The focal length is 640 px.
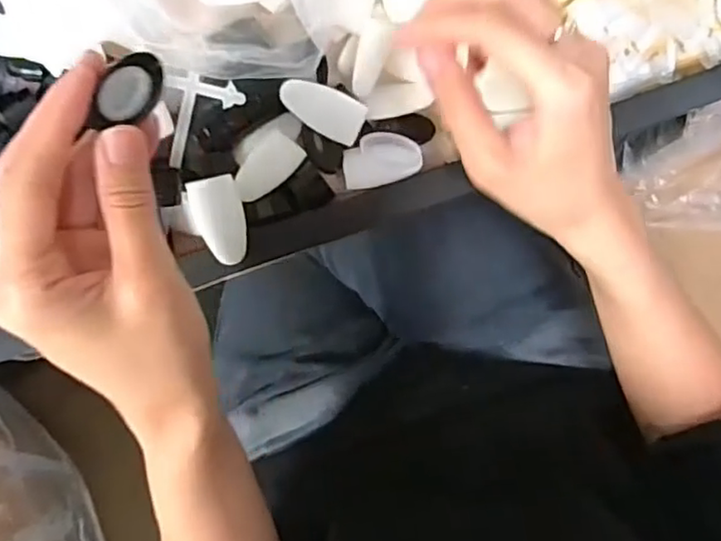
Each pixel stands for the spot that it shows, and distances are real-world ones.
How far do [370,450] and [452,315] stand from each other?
0.122m

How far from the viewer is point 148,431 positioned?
0.267 m

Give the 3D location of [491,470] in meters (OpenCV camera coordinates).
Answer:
(0.099, 0.151, 0.481)

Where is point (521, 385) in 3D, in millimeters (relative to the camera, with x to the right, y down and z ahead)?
(127, 90, 496)

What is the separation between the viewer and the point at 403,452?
0.480 metres

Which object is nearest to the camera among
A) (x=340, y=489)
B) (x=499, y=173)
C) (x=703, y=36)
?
(x=499, y=173)

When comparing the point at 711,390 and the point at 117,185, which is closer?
the point at 117,185

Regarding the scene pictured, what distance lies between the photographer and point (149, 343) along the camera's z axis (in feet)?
0.798

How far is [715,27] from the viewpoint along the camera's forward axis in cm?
36.8

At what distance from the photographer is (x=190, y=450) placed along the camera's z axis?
27.3cm

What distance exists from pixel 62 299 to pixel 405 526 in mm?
330

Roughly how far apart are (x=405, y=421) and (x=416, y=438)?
0.052ft

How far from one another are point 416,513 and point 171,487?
0.778 feet

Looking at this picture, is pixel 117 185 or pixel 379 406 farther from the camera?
pixel 379 406

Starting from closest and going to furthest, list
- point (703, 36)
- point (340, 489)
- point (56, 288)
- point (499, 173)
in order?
1. point (56, 288)
2. point (499, 173)
3. point (703, 36)
4. point (340, 489)

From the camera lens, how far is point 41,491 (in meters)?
0.611

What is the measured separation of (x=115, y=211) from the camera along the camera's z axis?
0.769 ft

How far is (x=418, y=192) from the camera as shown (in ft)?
1.151

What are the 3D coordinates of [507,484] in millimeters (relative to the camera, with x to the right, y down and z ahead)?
(111, 162, 481)

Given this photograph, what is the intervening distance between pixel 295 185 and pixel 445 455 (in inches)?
9.79

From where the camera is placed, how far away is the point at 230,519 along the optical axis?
31.6cm

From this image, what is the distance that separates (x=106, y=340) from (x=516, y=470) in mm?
349

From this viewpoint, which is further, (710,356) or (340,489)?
(340,489)
